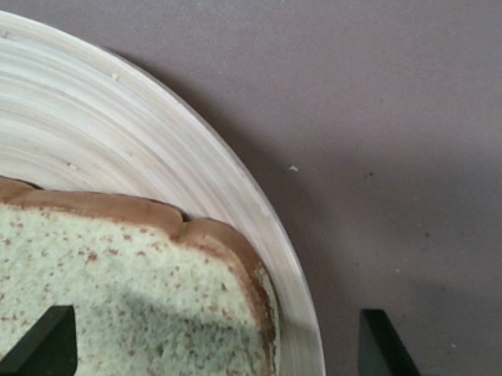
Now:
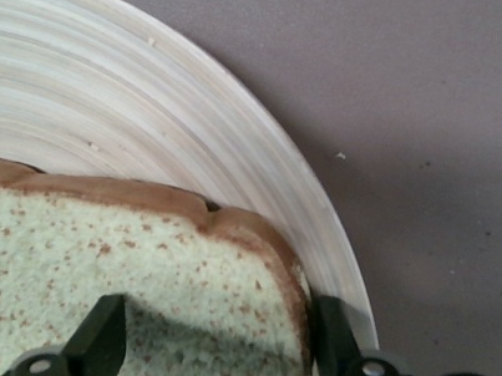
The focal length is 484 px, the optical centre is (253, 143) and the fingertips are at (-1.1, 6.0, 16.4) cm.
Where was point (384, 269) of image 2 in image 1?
[336, 268]
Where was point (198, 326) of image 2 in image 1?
[174, 324]
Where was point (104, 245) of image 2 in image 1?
[91, 253]
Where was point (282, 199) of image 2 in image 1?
[232, 209]
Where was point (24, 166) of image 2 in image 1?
[23, 183]
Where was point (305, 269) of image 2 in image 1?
[268, 272]
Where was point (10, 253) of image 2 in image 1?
[11, 260]
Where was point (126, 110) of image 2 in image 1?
[98, 134]
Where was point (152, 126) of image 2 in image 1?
[120, 148]
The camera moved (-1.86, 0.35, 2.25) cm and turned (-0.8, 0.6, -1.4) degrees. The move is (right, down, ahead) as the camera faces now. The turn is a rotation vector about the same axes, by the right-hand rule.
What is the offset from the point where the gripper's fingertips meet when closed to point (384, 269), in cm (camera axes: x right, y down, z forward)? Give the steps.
In image 1: (336, 268)
Lens distortion: small
Corrected for the turn = (336, 268) rotated by (0.8, -0.6, 1.4) degrees = (328, 263)
Disparity in x = 328 - 384 = -56 px
Pixels from centre = 328 - 253 = 75 px
Depth = (focal length × move right - pixels from centre × move ahead) / disparity = (484 × (-1.86) - 75 × 2.25) / (-56) = (-900.24 - 168.75) / (-56) = -1068.99 / (-56) = 19.1 cm
Right of the camera = (x - centre x) × depth / focal length = (384 - 253) × 19.1 / 484 = 5.2 cm
Down from the camera = (y - centre y) × depth / focal length = (269 - 143) × 19.1 / 484 = 5.0 cm
From the fingertips = (right, down, depth) - fingertips = (5.2, 5.0, 19.1) - (-1.1, 6.0, 16.4) = (6.3, -1.0, 2.7) cm
Would closing now pinch that exact spot? no
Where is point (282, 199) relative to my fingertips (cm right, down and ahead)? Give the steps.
In image 1: (232, 209)
Lens distortion: small
Corrected for the turn = (232, 209) rotated by (0.8, -0.6, 1.4) degrees = (225, 202)
Disparity in x = 225 - 282 = -57 px
Pixels from centre = 225 - 253 = -28 px
Depth = (focal length × move right - pixels from centre × move ahead) / disparity = (484 × (-1.86) - (-28) × 2.25) / (-57) = (-900.24 - (-63)) / (-57) = -837.24 / (-57) = 14.7 cm
Right of the camera = (x - centre x) × depth / focal length = (282 - 253) × 14.7 / 484 = 0.9 cm
Down from the camera = (y - centre y) × depth / focal length = (199 - 143) × 14.7 / 484 = 1.7 cm
From the fingertips = (right, down, depth) - fingertips = (0.9, 1.7, 14.7) - (-1.1, 6.0, 16.4) = (2.0, -4.3, -1.7) cm
Would closing now pinch that exact spot? no
